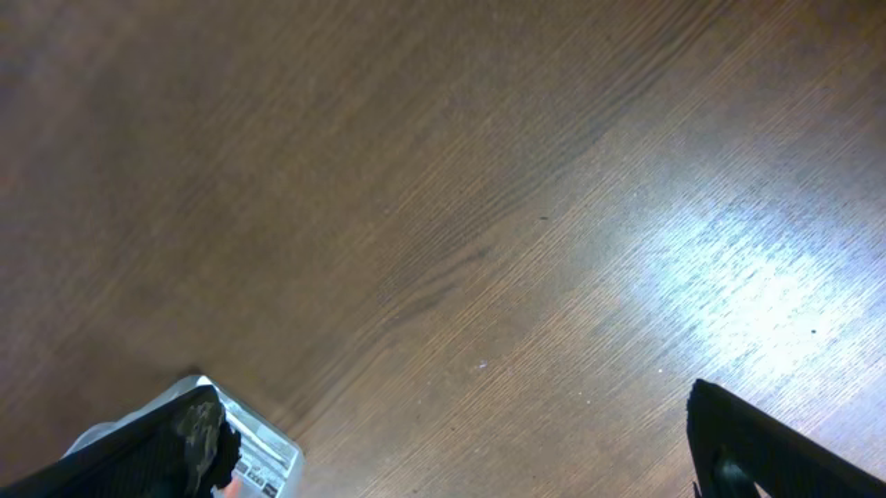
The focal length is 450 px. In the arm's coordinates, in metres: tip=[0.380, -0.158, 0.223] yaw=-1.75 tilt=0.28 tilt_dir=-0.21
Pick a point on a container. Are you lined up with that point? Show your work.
Container: at (263, 458)
Spot straight below the gripper: (438, 249)
Gap right in the image ≈ -0.118 m
Gap up in the image ≈ -0.139 m
Image right, in the arm's axes = (cos(yaw), sin(yaw)) = (cos(-1.75), sin(-1.75)) = (-0.178, -0.984)
Image up, in the arm's axes = (-sin(yaw), cos(yaw)) = (0.984, -0.178)
Move = gap right · image right + gap up · image up = -0.118 · (-0.178, -0.984) + (-0.139) · (0.984, -0.178) = (-0.116, 0.141) m
Target = tip + move = (0.380, -0.158) + (-0.116, 0.141) = (0.264, -0.017) m
Length of the move = √((-0.116)² + 0.141²) = 0.183 m
Lined up (within 0.02 m)? 0.183 ≥ 0.02, so no
